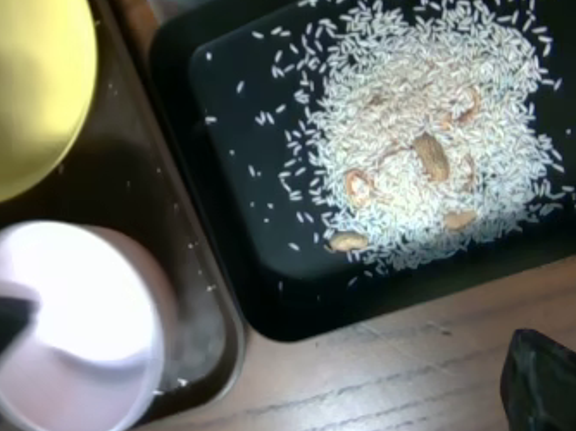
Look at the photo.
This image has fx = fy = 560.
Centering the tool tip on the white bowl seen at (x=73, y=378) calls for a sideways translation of 93 millimeters left.
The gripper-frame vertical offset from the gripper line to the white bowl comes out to 179 millimeters down.
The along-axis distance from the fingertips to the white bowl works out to 179 millimeters.
